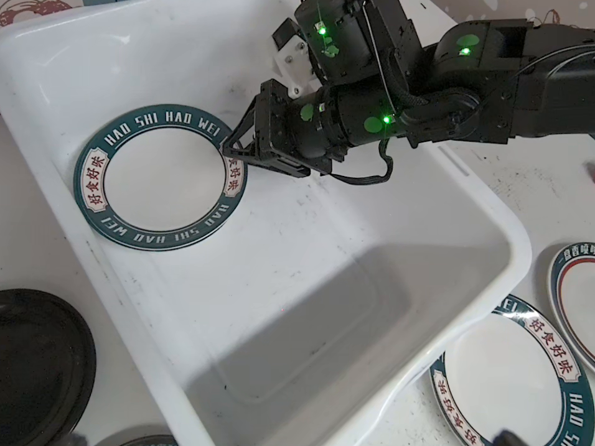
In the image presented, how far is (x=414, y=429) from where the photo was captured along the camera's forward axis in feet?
1.366

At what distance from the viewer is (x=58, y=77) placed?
16.16 inches

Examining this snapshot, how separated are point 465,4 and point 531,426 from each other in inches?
28.18

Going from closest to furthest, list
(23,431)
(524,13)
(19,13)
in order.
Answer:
(23,431) → (19,13) → (524,13)

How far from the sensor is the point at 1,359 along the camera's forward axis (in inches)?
14.25

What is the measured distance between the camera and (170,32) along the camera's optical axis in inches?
17.97

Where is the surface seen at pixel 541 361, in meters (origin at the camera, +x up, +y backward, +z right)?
(-0.142, -0.475, 0.268)

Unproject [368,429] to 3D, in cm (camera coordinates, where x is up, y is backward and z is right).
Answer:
(-12.1, -26.8, 4.4)

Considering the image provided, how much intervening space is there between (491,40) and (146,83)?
1.204 feet

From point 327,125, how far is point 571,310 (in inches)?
15.22

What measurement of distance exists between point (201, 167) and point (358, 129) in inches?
8.12

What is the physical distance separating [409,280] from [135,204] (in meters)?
0.310

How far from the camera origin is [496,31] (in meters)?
0.302

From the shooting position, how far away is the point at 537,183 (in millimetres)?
617

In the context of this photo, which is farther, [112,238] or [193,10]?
[193,10]

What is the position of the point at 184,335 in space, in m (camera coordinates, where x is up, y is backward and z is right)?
(-0.102, -0.409, -0.110)

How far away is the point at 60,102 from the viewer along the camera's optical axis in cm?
43.1

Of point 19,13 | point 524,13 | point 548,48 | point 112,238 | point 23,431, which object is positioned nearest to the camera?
point 548,48

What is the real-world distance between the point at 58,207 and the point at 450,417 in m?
0.389

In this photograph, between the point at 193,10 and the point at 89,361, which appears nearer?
the point at 89,361

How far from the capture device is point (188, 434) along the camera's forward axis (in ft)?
0.802

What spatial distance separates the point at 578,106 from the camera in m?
0.271
